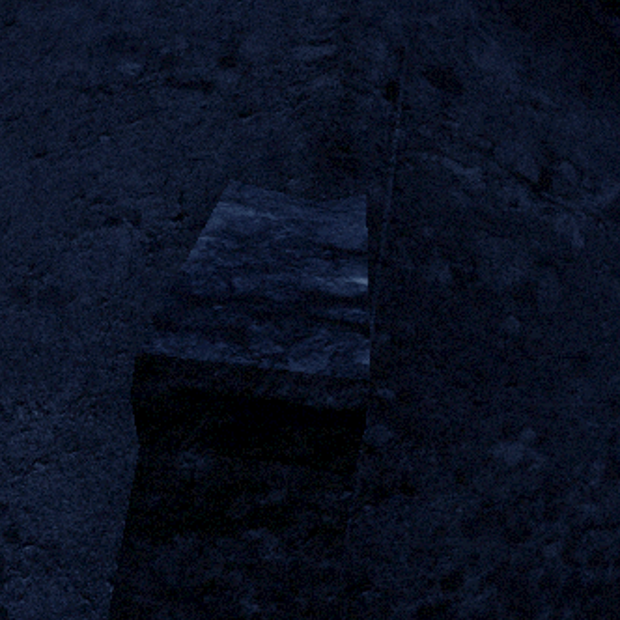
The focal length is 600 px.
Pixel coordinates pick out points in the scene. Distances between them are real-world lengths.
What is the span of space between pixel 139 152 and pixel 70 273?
2.43 ft

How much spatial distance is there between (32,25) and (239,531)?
352 cm

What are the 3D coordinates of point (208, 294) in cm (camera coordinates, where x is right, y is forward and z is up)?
(-34, 207, 4)

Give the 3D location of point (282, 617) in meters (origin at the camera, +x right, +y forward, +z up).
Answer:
(-0.08, 1.56, -0.86)

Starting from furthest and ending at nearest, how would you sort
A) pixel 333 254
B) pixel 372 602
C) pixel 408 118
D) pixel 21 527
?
pixel 408 118
pixel 21 527
pixel 372 602
pixel 333 254

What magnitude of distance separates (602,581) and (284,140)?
3.29 metres

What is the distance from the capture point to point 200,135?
3.26 metres

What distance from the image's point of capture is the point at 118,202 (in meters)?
3.29

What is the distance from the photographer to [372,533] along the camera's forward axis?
108 inches

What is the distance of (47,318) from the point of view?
3203mm

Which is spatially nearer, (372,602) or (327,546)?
(327,546)

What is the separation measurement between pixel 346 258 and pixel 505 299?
1507mm

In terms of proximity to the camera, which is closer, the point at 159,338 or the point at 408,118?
the point at 159,338

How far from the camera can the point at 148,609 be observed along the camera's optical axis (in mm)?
1580

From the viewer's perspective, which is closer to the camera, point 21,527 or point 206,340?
point 206,340

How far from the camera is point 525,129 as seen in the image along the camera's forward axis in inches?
152

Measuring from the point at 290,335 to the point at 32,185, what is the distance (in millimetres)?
2335

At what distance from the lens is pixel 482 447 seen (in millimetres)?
3226

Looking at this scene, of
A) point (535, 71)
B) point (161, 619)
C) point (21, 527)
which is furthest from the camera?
point (535, 71)

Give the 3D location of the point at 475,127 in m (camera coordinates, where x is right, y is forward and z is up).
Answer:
(0.96, 3.61, 1.02)

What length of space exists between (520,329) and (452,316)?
0.55 meters

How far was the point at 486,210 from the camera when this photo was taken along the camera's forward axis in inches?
140

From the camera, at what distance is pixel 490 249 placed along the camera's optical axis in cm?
352
